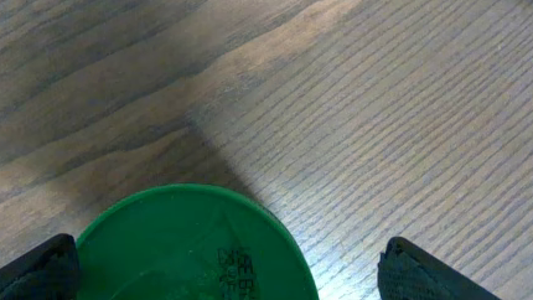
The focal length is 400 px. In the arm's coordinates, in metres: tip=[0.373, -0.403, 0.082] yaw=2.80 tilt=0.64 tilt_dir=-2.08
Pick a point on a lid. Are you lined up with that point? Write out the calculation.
Lid: at (195, 269)
Where the gripper would land, going straight down: (220, 255)
Gap right in the image ≈ -0.006 m
Gap up in the image ≈ -0.003 m
Image right, in the arm's axes = (cos(yaw), sin(yaw)) = (cos(2.80), sin(2.80)) = (-0.942, 0.335)
Image up, in the arm's axes = (-sin(yaw), cos(yaw)) = (-0.335, -0.942)
Move = gap right · image right + gap up · image up = -0.006 · (-0.942, 0.335) + (-0.003) · (-0.335, -0.942) = (0.007, 0.001) m
Goal = tip + move = (0.373, -0.403) + (0.007, 0.001) = (0.380, -0.402) m
Distance to move = √(0.007² + 0.001²) = 0.007 m
Lined up (within 0.02 m)? 0.007 < 0.02, so yes
